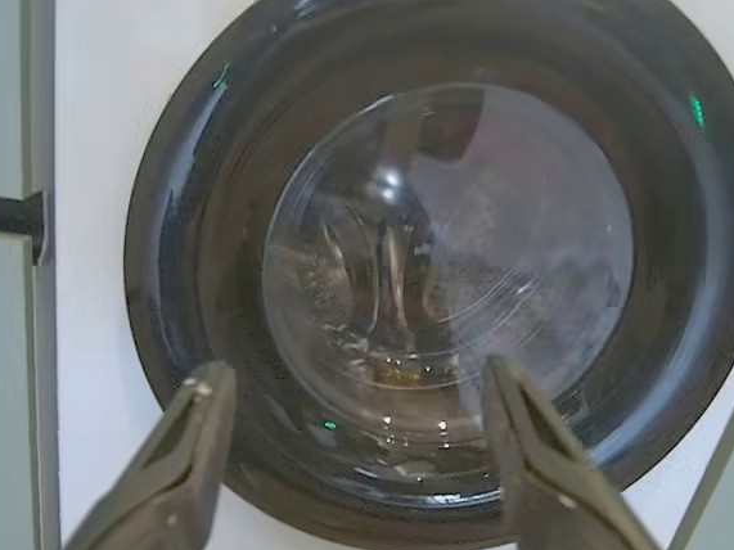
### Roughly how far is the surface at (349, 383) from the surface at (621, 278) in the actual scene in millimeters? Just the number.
242

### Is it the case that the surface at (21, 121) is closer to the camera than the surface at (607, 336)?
Yes.

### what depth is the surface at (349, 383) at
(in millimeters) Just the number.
537

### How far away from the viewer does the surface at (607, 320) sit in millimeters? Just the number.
523

